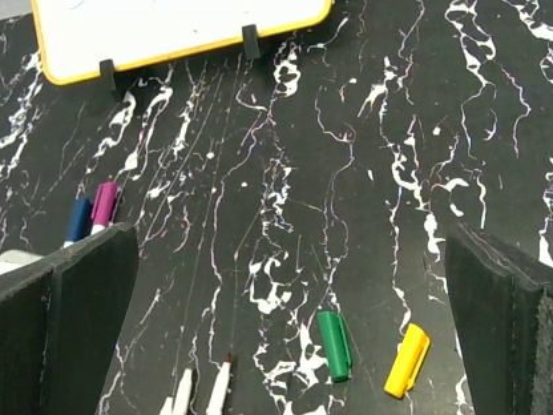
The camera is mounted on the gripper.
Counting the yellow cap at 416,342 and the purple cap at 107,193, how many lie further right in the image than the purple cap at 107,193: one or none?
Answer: One
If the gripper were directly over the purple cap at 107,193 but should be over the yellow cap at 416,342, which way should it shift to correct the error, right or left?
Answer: Right
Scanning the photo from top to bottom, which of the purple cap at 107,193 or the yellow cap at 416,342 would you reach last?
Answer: The yellow cap
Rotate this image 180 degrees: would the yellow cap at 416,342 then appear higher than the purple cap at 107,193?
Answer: Yes
